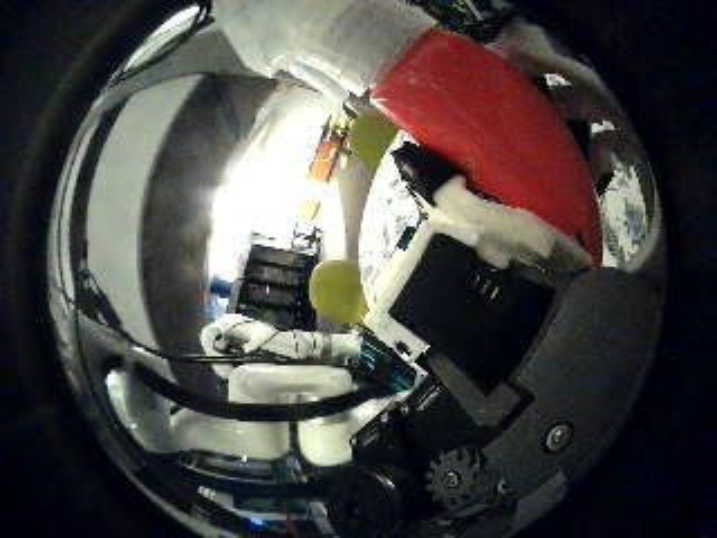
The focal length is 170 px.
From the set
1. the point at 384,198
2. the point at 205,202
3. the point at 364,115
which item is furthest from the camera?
the point at 205,202

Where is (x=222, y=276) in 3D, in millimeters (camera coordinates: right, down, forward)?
(-3350, 285, 3597)

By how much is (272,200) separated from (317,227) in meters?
1.570

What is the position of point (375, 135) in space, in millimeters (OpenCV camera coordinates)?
(158, -1067, 1178)

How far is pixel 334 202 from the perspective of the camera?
473.9 centimetres

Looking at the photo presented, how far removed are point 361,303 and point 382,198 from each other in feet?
2.929

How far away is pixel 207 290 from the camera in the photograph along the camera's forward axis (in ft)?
9.755

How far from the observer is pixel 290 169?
15.383 ft

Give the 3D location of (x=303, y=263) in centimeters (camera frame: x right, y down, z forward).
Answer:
(-138.7, -5.6, 439.7)

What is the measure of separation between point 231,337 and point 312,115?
6480 millimetres

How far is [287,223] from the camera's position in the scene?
15.698ft

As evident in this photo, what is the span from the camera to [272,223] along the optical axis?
4.528 m

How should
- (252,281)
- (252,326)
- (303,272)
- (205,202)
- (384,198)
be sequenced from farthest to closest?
(303,272)
(252,281)
(205,202)
(384,198)
(252,326)

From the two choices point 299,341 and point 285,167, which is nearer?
point 299,341

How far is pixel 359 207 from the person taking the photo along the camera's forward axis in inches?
122.16

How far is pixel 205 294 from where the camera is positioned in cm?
287.3

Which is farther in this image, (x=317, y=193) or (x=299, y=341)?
(x=317, y=193)

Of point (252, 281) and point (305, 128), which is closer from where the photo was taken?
point (252, 281)

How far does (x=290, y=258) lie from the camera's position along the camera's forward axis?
4250 millimetres

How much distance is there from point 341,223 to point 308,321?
2.616 metres

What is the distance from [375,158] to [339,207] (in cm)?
304.8

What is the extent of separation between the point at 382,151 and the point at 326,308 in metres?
1.364

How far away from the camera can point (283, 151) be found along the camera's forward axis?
14.639ft
